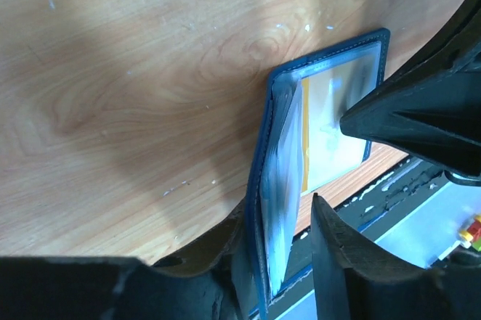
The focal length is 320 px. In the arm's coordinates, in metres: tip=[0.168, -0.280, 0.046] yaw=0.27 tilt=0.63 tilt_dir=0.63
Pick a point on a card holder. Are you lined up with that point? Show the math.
Card holder: pixel (306, 154)
Going straight down, the gripper lands at: (282, 198)
Error right in the picture ≈ 0.038 m
Error up in the picture ≈ -0.008 m, ignoring height (the point only appears above the landing spot because of the viewpoint)
Picture right, in the arm's axes = (cos(yaw), sin(yaw)) = (cos(0.27), sin(0.27)) = (0.964, 0.267)
Picture up, in the arm's axes = (-sin(yaw), cos(yaw)) = (-0.267, 0.964)
Move = error right · picture right + error up · picture up = 0.038 · (0.964, 0.267) + (-0.008) · (-0.267, 0.964) = (0.039, 0.002) m
Target = tip + move = (0.168, -0.280) + (0.039, 0.002) = (0.207, -0.278) m
Length of the move = √(0.039² + 0.002²) = 0.039 m
Lined up (within 0.02 m)? 0.039 ≥ 0.02, so no
